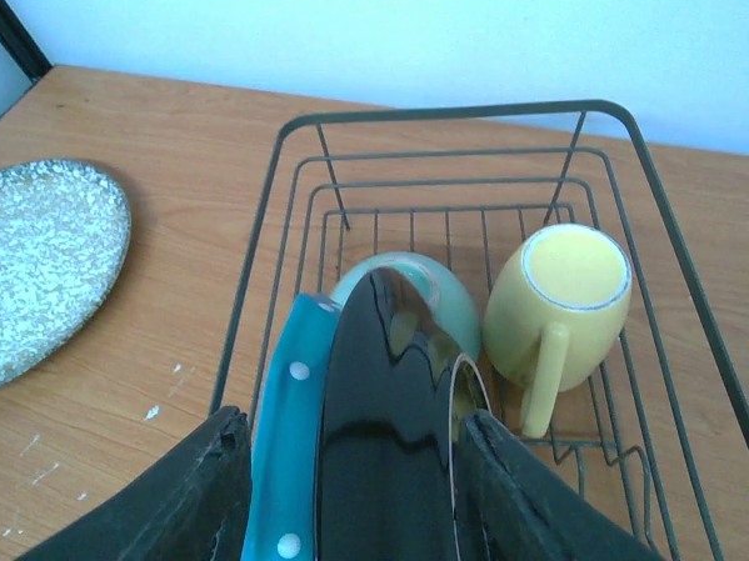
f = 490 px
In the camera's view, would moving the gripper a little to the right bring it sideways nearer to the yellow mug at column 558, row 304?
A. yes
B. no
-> A
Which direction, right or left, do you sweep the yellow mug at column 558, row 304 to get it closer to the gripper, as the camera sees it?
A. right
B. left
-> B
